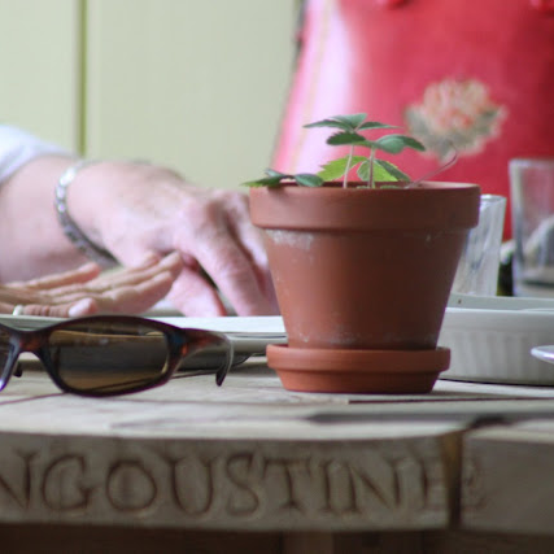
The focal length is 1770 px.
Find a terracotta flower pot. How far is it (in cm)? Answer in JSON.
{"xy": [362, 273], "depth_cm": 86.3}
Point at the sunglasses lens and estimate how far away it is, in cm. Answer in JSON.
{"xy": [108, 356], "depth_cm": 85.6}
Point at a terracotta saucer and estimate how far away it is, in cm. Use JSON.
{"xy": [357, 370], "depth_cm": 86.2}
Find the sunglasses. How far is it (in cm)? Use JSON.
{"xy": [66, 353], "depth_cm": 85.9}
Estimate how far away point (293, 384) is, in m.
0.879
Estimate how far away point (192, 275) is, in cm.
141.1
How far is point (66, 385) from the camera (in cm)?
85.1
